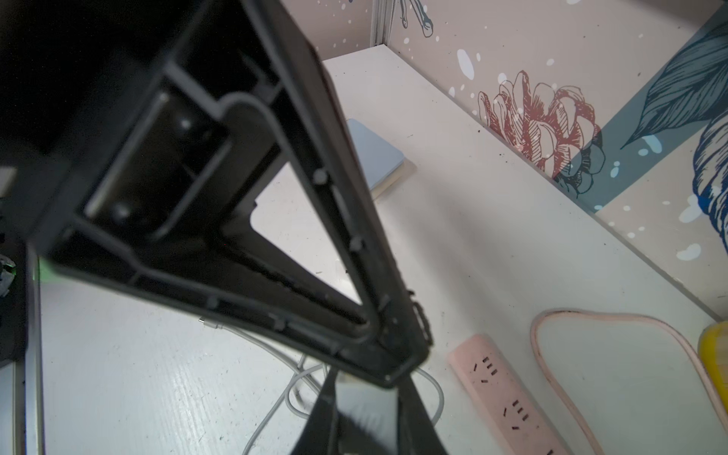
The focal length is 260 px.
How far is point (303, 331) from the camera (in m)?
0.062
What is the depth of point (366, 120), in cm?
50.0
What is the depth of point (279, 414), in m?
0.259
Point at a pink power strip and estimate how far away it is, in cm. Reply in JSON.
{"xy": [527, 436], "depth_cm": 24.0}
